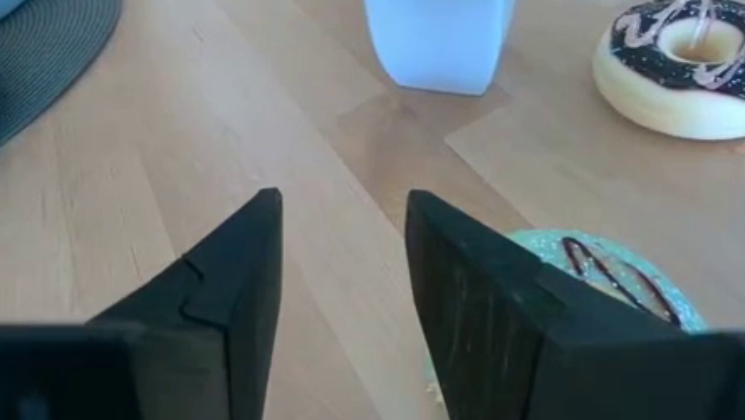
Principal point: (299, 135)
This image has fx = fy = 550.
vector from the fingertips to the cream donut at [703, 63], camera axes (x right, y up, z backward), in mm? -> [159, 47, -117]
